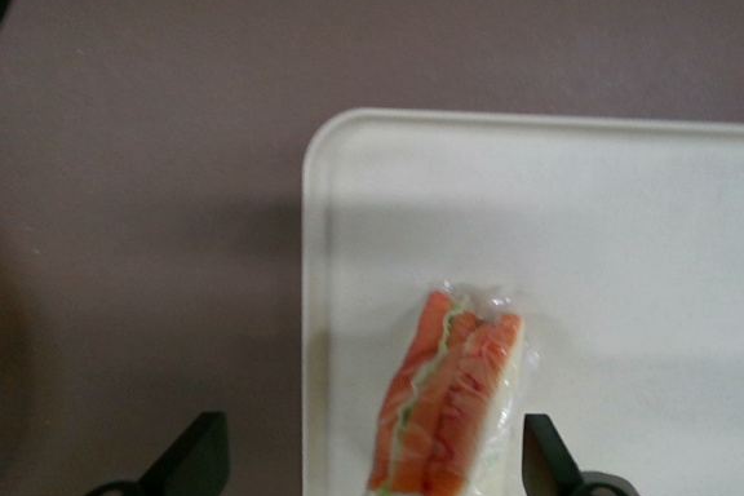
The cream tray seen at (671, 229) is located 17.7 cm from the end effector's fingertips.
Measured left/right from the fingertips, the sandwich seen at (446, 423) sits 2.5 cm to the right.
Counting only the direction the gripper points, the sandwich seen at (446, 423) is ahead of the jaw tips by 4.1 cm.
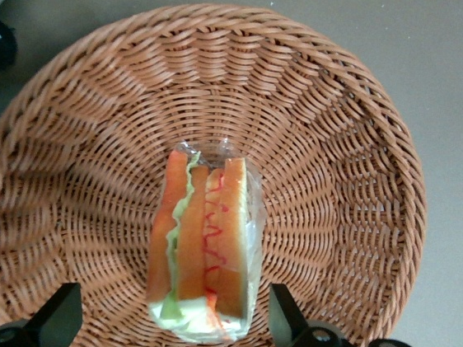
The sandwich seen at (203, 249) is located 3.3 cm from the end effector's fingertips.
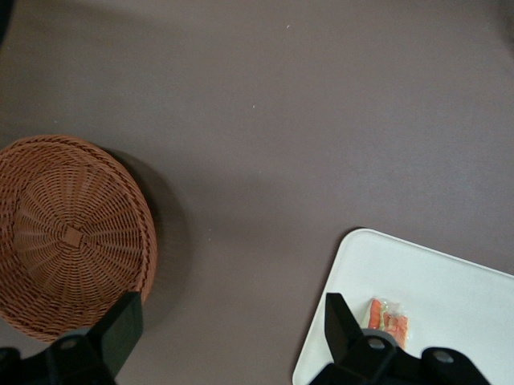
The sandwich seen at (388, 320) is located 32.0 cm from the end effector's fingertips.
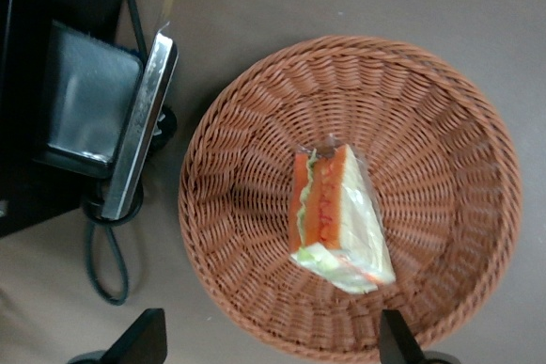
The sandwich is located 10.2 cm from the end effector's fingertips.
